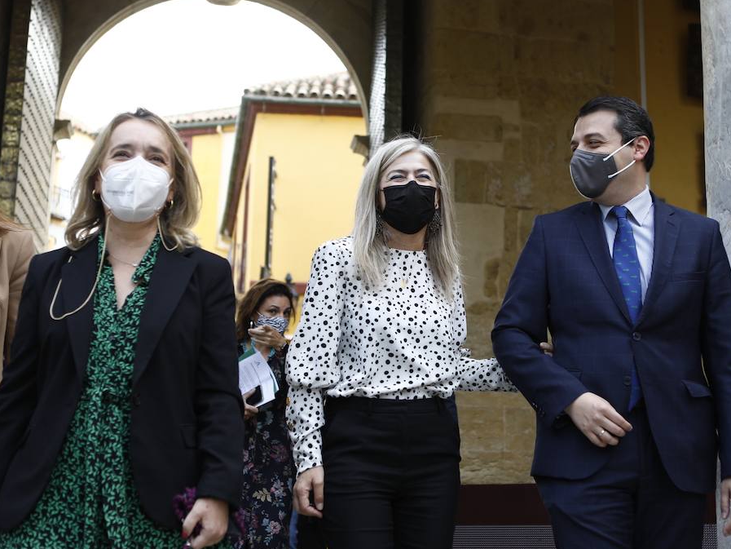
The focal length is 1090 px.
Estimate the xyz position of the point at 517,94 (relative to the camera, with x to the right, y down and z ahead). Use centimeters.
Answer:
(118, -139, 845)

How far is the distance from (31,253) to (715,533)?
4.83 m

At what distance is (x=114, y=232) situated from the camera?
2.82 meters

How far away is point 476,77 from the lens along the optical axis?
8367mm

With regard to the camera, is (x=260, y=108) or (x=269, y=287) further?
(x=260, y=108)

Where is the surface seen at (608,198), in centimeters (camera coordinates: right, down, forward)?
(71, -22, 319)

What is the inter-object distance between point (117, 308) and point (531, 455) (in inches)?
223

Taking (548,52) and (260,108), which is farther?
(260,108)

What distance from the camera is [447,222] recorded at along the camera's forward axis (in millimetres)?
3456

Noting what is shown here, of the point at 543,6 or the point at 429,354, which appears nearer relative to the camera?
the point at 429,354

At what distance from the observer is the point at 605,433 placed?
9.10ft

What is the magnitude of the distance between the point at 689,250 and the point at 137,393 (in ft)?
5.10

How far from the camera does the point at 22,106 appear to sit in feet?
27.0

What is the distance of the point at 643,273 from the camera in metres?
3.04

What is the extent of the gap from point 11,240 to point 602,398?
5.66 feet

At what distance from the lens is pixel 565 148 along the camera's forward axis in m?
8.44

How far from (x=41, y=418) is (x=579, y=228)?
1.55 meters

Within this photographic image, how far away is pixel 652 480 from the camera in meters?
2.81

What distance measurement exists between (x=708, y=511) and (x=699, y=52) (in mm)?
3967

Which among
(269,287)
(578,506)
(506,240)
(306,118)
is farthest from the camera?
(306,118)

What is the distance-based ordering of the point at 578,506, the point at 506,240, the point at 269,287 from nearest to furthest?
1. the point at 578,506
2. the point at 269,287
3. the point at 506,240

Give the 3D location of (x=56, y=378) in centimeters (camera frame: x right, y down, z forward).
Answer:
(-72, 24, 256)

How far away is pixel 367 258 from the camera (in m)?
3.25
